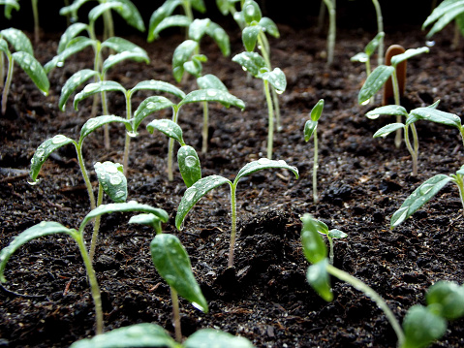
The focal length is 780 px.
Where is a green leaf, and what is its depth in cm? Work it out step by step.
Pixel: (123, 209)
Edges: (85, 215), (163, 209)
Size in pixels = sqrt((163 - 85)^2 + (215 - 209)^2) = 78 px
Actual size ≈ 2.3 cm
Distance from the camera = focal length * actual size / size in pixels = 780 * 2.3 / 78 = 23.0 cm
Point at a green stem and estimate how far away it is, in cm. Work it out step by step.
Pixel: (91, 282)
Edges: (79, 232), (102, 332)
Size in pixels = sqrt((102 - 79)^2 + (332 - 232)^2) = 103 px
Actual size ≈ 3.2 cm
Distance from the camera = focal length * actual size / size in pixels = 780 * 3.2 / 103 = 24.2 cm
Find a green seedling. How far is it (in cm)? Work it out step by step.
Pixel: (173, 268)
Edges: (150, 214), (181, 341)
Size in pixels = sqrt((181 - 150)^2 + (341 - 214)^2) = 131 px
Actual size ≈ 3.8 cm
Distance from the camera = focal length * actual size / size in pixels = 780 * 3.8 / 131 = 22.6 cm
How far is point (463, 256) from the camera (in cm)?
27.8
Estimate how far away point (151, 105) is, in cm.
30.1
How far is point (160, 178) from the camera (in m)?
0.346
